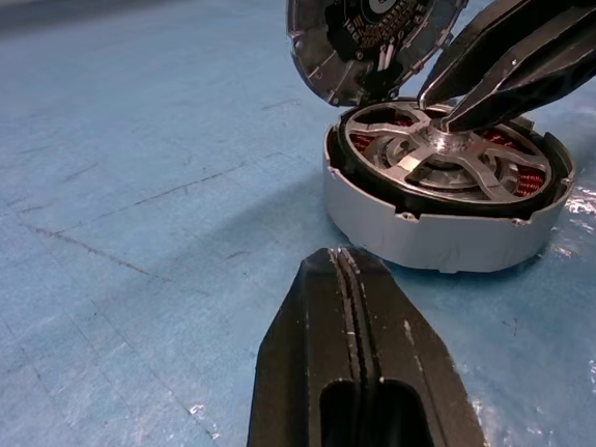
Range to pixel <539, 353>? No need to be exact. Approximately 12 cm
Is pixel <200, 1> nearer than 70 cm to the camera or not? Yes
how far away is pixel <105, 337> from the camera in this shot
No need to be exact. Approximately 13 cm
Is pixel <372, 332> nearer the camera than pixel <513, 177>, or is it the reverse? Pixel <372, 332>
